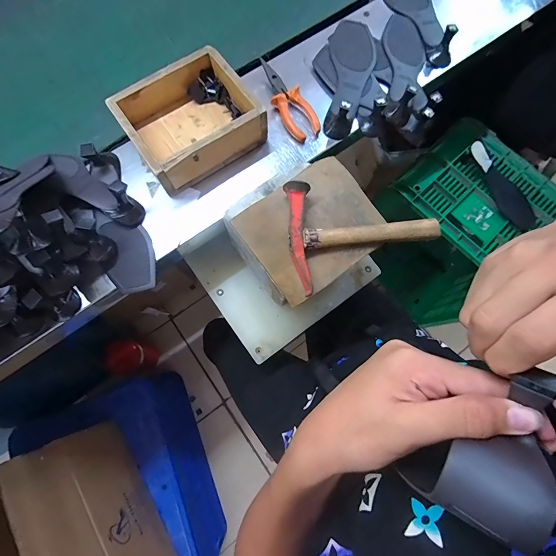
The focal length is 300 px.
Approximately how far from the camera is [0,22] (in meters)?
0.561

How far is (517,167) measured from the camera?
2.419 feet

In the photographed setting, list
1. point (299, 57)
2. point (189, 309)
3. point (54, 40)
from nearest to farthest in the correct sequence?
point (299, 57) < point (54, 40) < point (189, 309)

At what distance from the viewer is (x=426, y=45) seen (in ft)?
1.746

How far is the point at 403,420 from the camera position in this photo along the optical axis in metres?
0.171

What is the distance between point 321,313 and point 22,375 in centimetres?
84.1

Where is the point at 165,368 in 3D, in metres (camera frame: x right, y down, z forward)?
(-0.408, 0.329, 1.105)

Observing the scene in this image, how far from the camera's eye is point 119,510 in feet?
2.172

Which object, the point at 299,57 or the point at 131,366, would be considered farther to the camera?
the point at 131,366

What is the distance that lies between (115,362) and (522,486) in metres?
1.059

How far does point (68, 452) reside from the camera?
24.31 inches

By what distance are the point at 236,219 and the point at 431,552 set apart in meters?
0.366

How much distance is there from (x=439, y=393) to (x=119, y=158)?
0.523m

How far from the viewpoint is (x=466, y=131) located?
2.524 feet

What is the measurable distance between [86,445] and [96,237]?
52.7cm

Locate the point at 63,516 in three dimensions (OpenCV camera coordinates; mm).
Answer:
(-380, 422, 539)

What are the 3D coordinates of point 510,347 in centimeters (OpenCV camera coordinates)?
(11.7, 3.5, 15.3)

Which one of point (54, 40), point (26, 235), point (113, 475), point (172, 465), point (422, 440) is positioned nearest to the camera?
point (422, 440)

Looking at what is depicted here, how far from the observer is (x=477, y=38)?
738 mm

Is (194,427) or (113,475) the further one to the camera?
(194,427)

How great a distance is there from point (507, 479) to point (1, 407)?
1104 mm

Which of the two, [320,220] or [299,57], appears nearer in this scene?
[320,220]

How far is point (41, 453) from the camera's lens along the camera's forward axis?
557mm
